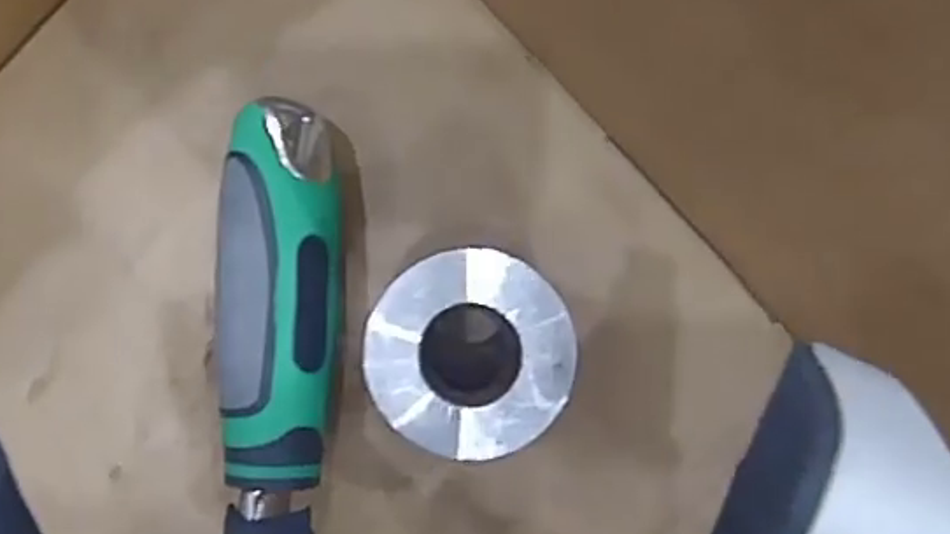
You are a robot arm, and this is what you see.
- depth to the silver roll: 19.9 cm
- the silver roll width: 4.9 cm
